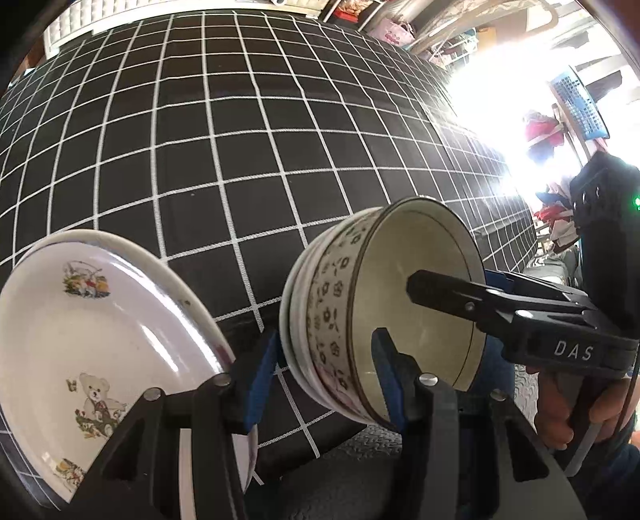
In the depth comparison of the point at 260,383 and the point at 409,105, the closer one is the point at 260,383.
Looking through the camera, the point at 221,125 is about 6 inches away.
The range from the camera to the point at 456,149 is 14 inches.
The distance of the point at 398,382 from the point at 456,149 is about 18 inches.
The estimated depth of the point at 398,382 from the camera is 3 inches.
